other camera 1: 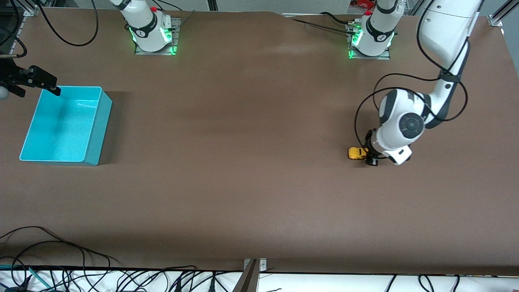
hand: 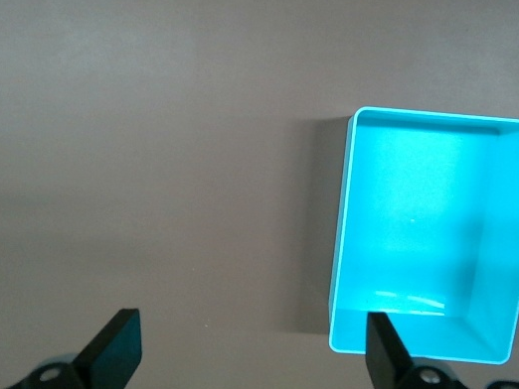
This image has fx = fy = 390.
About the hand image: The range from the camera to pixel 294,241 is 23 in.
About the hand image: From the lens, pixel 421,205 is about 22 in away.
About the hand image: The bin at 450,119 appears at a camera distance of 19 in.
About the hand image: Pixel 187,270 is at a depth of 24 in.
